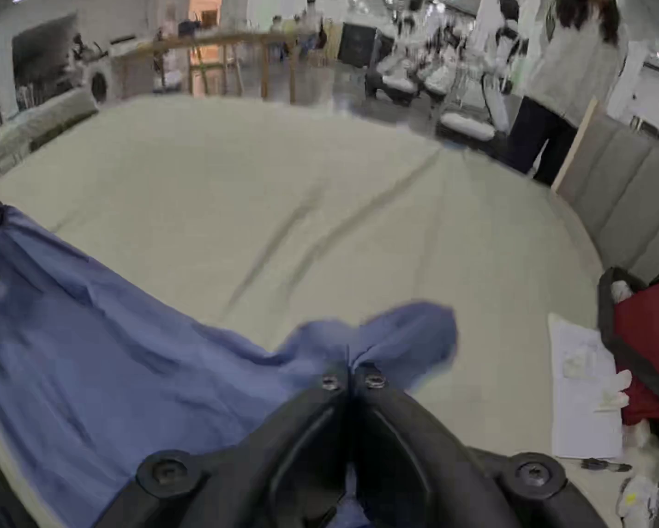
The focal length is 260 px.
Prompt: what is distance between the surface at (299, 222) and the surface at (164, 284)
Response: 195 millimetres

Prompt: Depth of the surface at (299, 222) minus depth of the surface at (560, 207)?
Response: -188 millimetres

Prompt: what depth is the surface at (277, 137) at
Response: 583 millimetres

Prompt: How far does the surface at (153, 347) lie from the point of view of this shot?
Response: 174 millimetres

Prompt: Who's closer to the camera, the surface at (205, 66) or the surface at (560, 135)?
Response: the surface at (560, 135)

